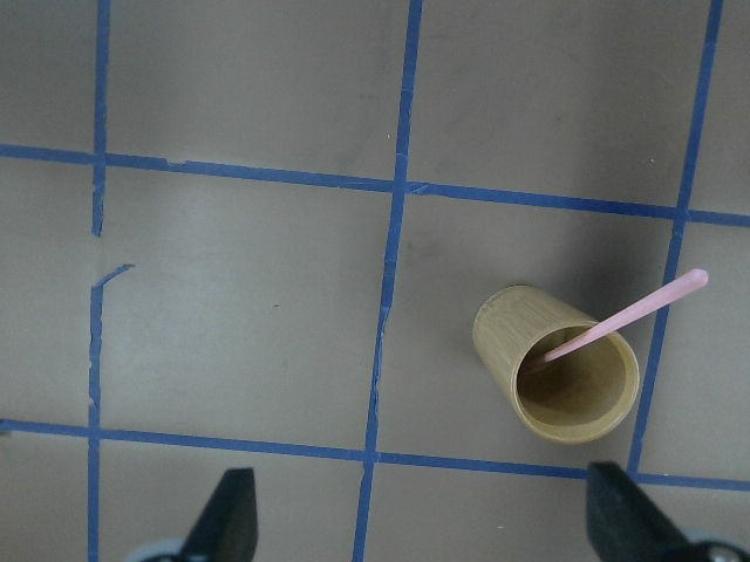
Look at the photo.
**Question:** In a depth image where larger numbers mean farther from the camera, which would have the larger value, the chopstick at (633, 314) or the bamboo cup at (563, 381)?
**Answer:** the bamboo cup

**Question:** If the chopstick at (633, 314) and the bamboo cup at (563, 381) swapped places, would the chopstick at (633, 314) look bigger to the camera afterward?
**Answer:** no

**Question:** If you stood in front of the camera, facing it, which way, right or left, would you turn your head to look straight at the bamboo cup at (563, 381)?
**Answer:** left

